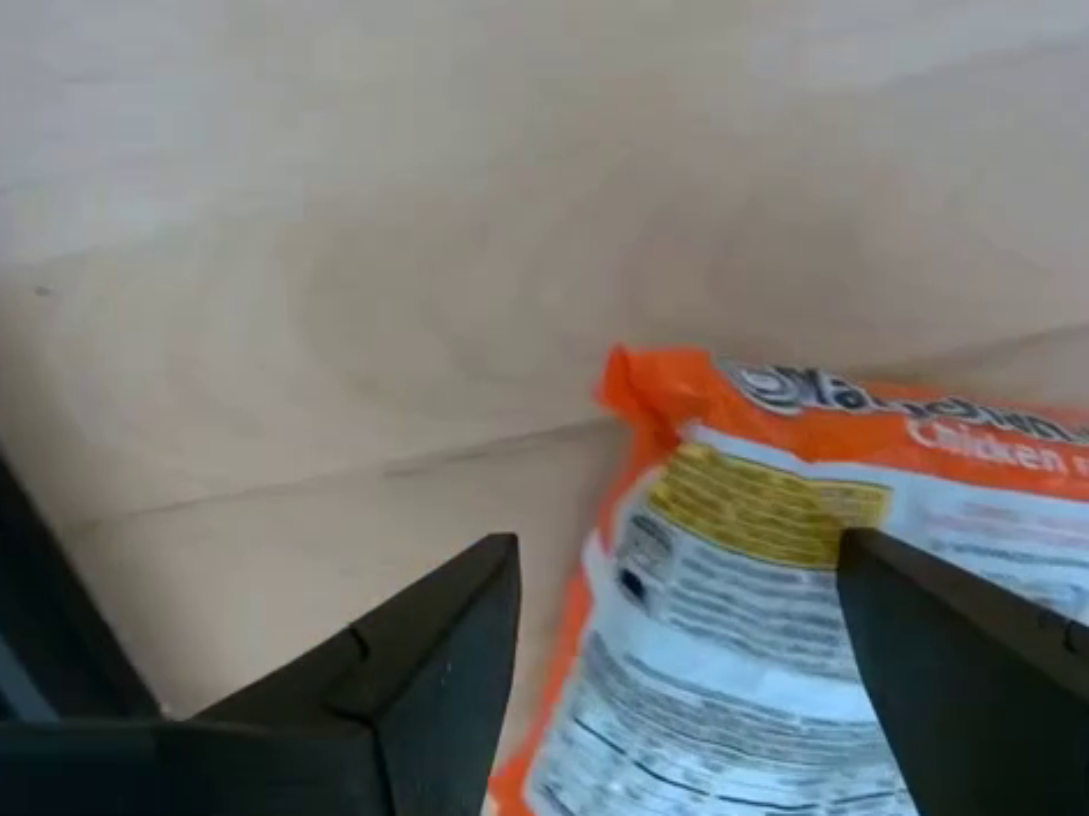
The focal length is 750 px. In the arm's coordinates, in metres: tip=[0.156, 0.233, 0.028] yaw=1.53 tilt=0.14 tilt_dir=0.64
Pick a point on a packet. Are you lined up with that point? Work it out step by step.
Packet: at (708, 731)
Where the gripper would land: (672, 548)
Offset right in the picture ≈ 0.005 m
Offset up in the picture ≈ -0.031 m
Picture right, in the arm's axes = (cos(yaw), sin(yaw)) = (cos(1.53), sin(1.53)) = (0.041, 0.999)
Picture up, in the arm's axes = (-sin(yaw), cos(yaw)) = (-0.999, 0.041)
Move = offset right × picture right + offset up × picture up = 0.005 × (0.041, 0.999) + (-0.031) × (-0.999, 0.041) = (0.031, 0.004) m
Target = tip + move = (0.156, 0.233) + (0.031, 0.004) = (0.187, 0.237) m
Distance to move = √(0.031² + 0.004²) = 0.031 m
Lined up (within 0.02 m)? 0.031 ≥ 0.02, so no
